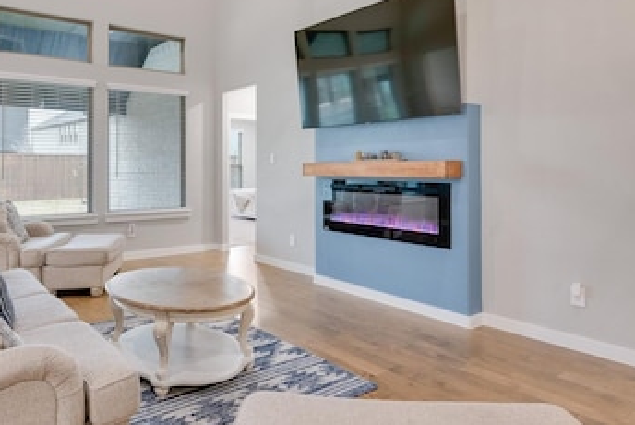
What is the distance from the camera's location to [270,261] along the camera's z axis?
5.79m

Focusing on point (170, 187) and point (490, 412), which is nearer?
point (490, 412)

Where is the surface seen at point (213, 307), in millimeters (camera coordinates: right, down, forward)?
(-548, 472, 2466)

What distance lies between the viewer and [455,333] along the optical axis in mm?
3682

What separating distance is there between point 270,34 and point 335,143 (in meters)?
1.83

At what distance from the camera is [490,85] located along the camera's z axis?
369 cm

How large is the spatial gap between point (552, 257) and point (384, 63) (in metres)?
1.92

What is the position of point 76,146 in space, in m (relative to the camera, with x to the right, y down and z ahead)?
(-2.93, -0.80, 5.43)

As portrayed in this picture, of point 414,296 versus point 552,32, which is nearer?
point 552,32

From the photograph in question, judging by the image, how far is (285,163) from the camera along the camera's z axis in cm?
551

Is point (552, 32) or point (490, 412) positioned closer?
point (490, 412)

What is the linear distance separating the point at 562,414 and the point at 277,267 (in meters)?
4.31

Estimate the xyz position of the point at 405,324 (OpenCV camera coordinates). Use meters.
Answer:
(0.62, 0.81, 3.84)

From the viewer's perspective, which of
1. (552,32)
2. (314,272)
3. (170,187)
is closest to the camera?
(552,32)

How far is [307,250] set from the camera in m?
5.34

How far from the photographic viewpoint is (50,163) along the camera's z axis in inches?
206

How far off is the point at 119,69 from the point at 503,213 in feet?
15.0

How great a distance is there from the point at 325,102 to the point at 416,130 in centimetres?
101

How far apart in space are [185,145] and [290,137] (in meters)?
1.80

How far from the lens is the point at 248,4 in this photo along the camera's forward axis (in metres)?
5.85

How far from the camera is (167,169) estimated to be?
6260 mm

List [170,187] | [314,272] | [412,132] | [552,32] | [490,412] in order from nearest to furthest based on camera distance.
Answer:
[490,412], [552,32], [412,132], [314,272], [170,187]

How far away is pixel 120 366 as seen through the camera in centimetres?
178
